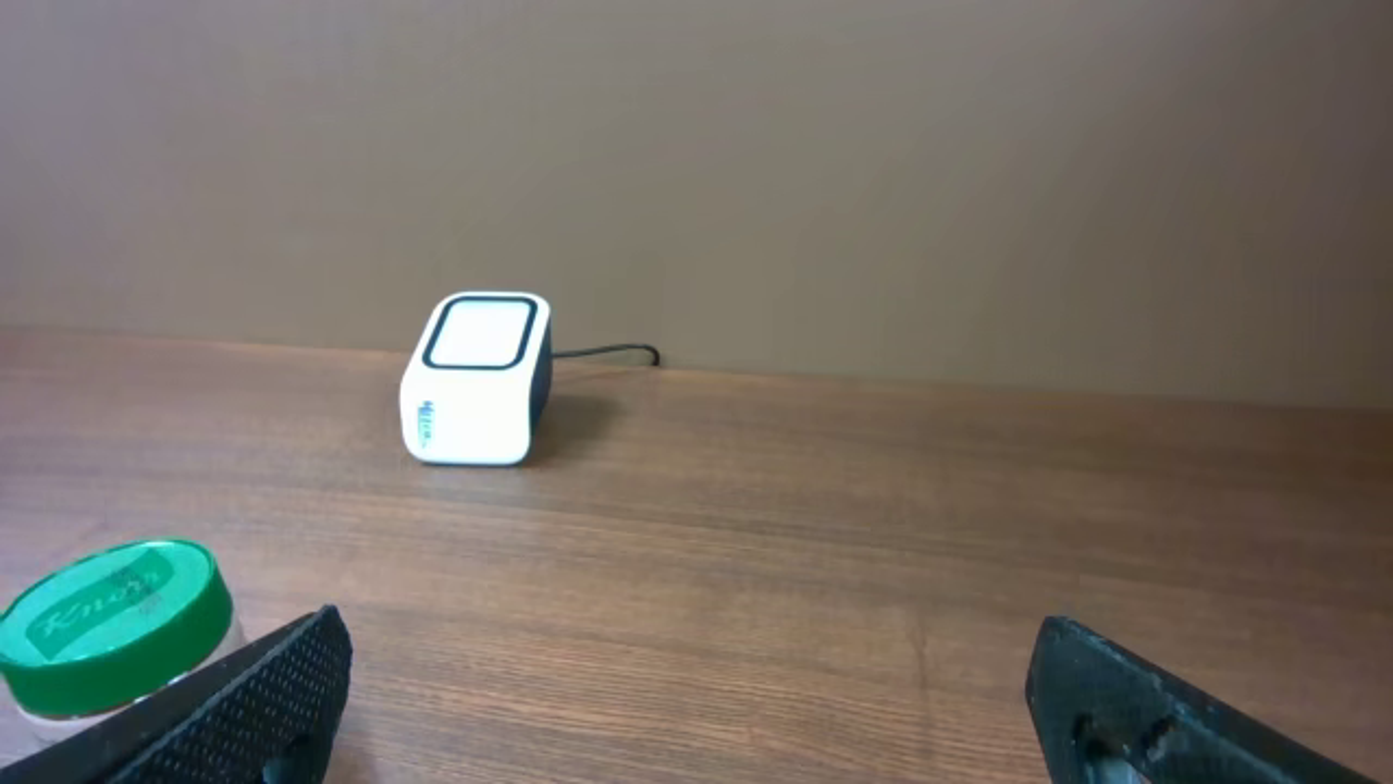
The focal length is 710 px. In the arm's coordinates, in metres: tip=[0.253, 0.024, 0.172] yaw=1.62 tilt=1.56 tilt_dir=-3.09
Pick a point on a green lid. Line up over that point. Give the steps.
Green lid: pixel (109, 628)
Going straight down, the gripper lands: below the picture
Gap right in the picture ≈ -0.197 m
Gap up in the picture ≈ 0.108 m
Picture right, in the arm's axes = (cos(yaw), sin(yaw)) = (cos(1.62), sin(1.62)) = (-0.049, 0.999)
Picture up, in the arm's axes = (-sin(yaw), cos(yaw)) = (-0.999, -0.049)
Move = gap right × picture right + gap up × picture up = -0.197 × (-0.049, 0.999) + 0.108 × (-0.999, -0.049) = (-0.098, -0.202) m
Goal = tip + move = (0.253, 0.024) + (-0.098, -0.202) = (0.155, -0.178) m
Distance to move = √((-0.098)² + (-0.202)²) = 0.225 m
Already lined up (within 0.02 m)? 0.225 ≥ 0.02, so no
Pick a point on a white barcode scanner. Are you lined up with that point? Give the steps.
White barcode scanner: pixel (473, 380)
Going straight down, the gripper lands: below the picture
Gap right in the picture ≈ -0.149 m
Gap up in the picture ≈ 0.364 m
Picture right, in the arm's axes = (cos(yaw), sin(yaw)) = (cos(1.62), sin(1.62)) = (-0.049, 0.999)
Picture up, in the arm's axes = (-sin(yaw), cos(yaw)) = (-0.999, -0.049)
Move = gap right × picture right + gap up × picture up = -0.149 × (-0.049, 0.999) + 0.364 × (-0.999, -0.049) = (-0.356, -0.167) m
Goal = tip + move = (0.253, 0.024) + (-0.356, -0.167) = (-0.103, -0.143) m
Distance to move = √((-0.356)² + (-0.167)²) = 0.393 m
Lined up (within 0.02 m)? 0.393 ≥ 0.02, so no
